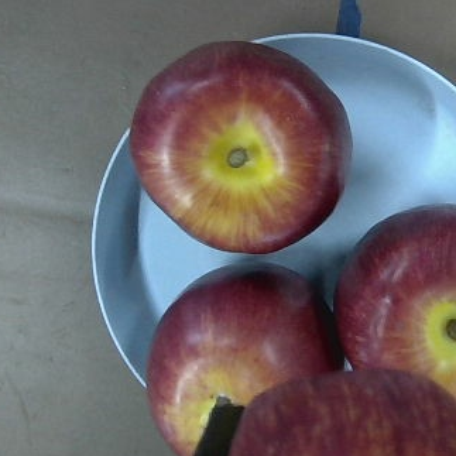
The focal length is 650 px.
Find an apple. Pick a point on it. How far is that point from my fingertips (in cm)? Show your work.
Where the fingertips would meet: at (352, 442), depth ≈ 16.0 cm
Apple: at (240, 139), depth ≈ 21.7 cm
Forward = object depth − fingertip depth = 21.7 − 16.0 = 5.7 cm
Right of the fingertips ≈ -3.3 cm
Down from the fingertips ≈ -7.9 cm
Total distance = √(forward² + right² + down²) = √(5.7² + (-3.3)² + (-7.9)²) = 10.3 cm
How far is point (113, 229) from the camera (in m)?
0.285
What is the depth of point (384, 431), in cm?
11.5
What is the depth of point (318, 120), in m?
0.218
